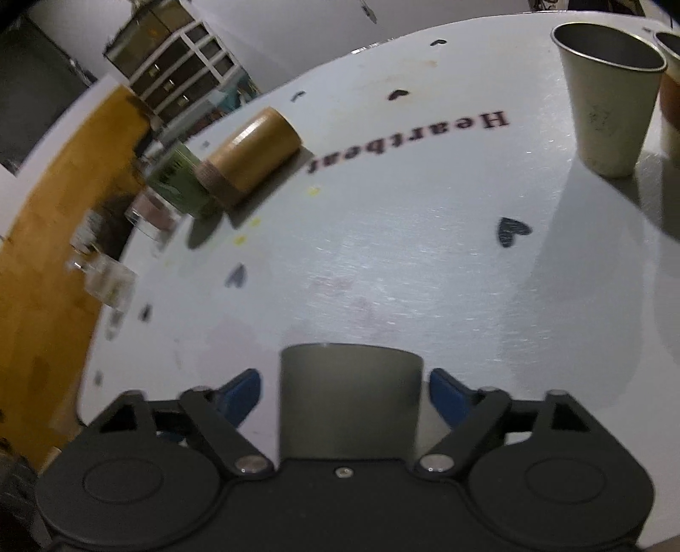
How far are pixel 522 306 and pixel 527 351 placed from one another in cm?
2.8

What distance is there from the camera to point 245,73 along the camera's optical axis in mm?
997

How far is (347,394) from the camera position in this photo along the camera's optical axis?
111 millimetres

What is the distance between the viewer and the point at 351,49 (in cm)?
90.0

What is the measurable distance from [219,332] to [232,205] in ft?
0.52

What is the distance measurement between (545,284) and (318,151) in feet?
0.92

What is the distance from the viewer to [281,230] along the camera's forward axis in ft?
1.00

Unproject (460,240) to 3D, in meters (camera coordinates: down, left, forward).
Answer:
(-0.038, -0.078, 0.207)

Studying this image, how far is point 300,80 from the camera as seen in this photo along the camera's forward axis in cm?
50.1

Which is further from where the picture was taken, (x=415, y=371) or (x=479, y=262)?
(x=479, y=262)

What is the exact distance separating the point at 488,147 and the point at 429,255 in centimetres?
11.8

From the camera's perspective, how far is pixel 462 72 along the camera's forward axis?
0.30m

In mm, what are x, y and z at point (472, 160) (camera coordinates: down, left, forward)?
(-112, -104, 232)

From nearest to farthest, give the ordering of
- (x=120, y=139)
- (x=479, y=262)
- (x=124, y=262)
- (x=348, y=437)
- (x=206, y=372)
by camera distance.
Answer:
1. (x=348, y=437)
2. (x=479, y=262)
3. (x=206, y=372)
4. (x=124, y=262)
5. (x=120, y=139)

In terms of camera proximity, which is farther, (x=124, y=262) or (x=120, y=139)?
(x=120, y=139)

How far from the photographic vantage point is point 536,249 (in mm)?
177

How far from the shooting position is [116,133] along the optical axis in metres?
0.97

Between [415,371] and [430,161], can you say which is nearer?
[415,371]

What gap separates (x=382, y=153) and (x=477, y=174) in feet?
0.34

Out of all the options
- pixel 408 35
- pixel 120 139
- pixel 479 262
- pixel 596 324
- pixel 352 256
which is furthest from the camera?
pixel 120 139

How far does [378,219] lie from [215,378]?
19.7cm

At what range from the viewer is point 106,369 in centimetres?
38.8

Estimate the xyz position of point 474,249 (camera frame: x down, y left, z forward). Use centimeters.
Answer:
(-3.1, -8.5, 19.9)
